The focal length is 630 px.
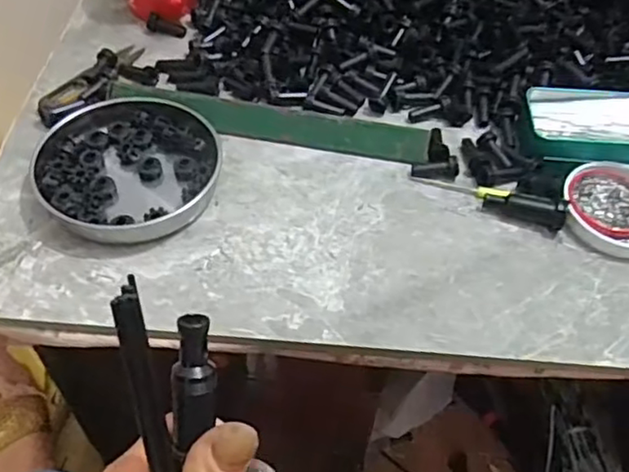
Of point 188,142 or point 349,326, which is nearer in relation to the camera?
point 349,326

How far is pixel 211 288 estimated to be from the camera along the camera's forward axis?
451mm

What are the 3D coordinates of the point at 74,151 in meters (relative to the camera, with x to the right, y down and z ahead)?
(-0.195, -0.068, 0.516)

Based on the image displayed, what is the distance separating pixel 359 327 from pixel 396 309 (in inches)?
1.19

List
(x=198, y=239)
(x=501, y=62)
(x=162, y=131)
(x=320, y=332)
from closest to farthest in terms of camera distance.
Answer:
(x=320, y=332) → (x=198, y=239) → (x=162, y=131) → (x=501, y=62)

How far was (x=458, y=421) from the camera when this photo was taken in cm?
123.1

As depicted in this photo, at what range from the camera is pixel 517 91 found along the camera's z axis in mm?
582

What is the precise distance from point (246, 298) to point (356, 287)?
7.9 cm

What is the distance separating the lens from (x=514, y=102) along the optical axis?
1.891 feet

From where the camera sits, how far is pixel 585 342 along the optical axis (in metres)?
0.44

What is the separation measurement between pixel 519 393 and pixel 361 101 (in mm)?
884

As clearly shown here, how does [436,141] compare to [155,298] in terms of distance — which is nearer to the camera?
[155,298]

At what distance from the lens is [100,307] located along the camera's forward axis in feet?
1.46

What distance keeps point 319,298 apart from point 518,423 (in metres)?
0.94

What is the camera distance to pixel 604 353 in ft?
1.42

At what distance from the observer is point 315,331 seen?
0.43 metres

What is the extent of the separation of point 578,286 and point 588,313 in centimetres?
2.4

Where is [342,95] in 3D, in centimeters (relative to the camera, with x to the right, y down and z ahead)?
(2.6, -13.0, 58.5)

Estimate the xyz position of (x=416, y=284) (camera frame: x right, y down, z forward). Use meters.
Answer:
(0.074, 0.035, 0.460)

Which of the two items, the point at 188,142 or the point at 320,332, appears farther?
the point at 188,142

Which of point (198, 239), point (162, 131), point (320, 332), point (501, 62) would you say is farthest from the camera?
point (501, 62)

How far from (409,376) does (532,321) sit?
595mm

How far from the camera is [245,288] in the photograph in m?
0.45
